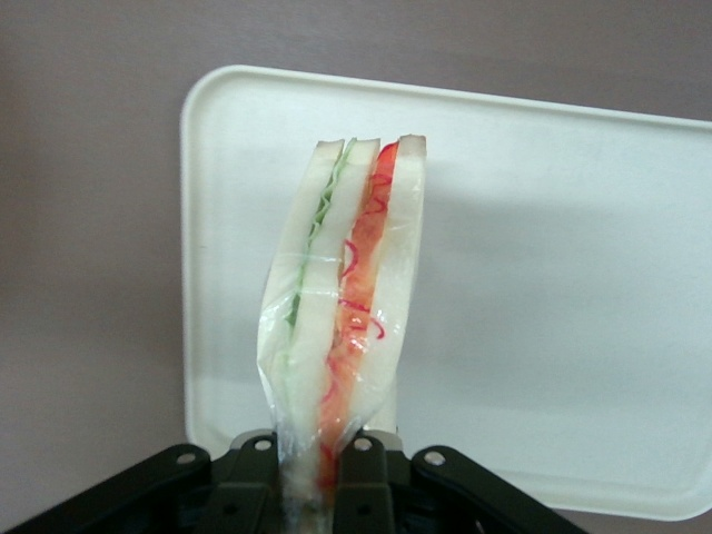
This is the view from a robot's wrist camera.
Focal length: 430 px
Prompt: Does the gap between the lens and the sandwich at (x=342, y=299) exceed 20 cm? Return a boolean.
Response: False

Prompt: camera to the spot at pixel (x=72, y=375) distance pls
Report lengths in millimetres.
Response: 303 mm.

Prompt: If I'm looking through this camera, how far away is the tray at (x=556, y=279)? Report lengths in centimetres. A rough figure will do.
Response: 27 cm.

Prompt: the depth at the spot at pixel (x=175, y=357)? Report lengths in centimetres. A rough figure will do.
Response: 29 cm.

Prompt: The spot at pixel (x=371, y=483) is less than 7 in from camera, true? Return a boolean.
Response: True

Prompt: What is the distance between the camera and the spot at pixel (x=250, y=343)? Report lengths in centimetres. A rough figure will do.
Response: 29 cm.

